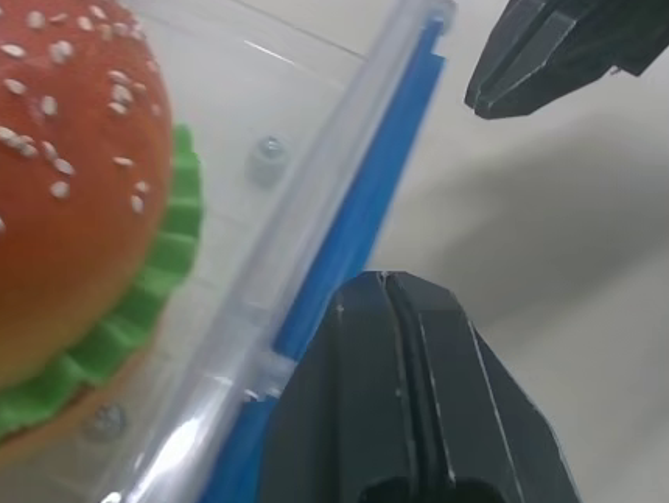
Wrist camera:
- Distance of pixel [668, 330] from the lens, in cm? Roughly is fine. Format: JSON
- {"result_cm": 21}
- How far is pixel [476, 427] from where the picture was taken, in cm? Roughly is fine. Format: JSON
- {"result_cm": 6}
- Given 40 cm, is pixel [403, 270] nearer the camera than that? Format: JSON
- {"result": true}
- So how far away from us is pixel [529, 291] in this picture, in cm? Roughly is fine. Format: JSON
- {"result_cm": 21}
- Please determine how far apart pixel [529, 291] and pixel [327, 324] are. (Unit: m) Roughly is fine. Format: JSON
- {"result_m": 0.15}
